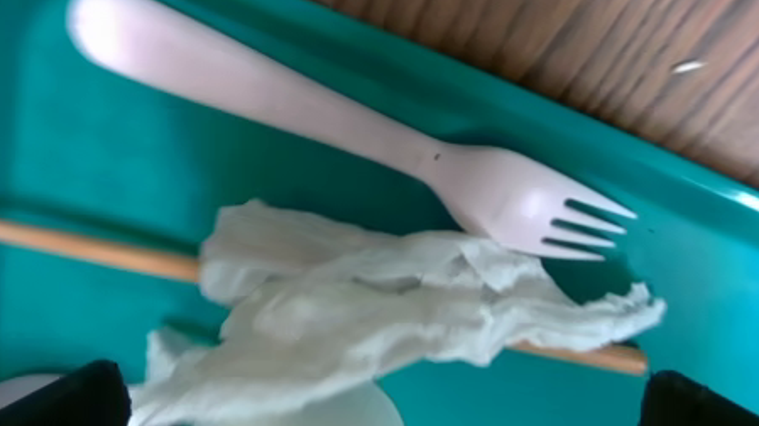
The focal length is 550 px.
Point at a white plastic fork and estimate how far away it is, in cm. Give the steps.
Pixel: (502, 193)
Edges: (67, 12), (612, 242)
Size in pixels = sqrt((612 - 67)**2 + (242 - 12)**2) = 592 px
Physical size ~ 15.8 cm
Depth = focal length * physical size / size in pixels = 550 * 15.8 / 592 = 14.7 cm
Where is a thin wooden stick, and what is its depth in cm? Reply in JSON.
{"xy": [617, 357], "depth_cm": 16.9}
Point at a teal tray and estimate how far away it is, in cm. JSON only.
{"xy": [73, 151], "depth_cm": 16.6}
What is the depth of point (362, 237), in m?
0.15
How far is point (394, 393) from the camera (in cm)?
19.4
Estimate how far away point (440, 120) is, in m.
0.15
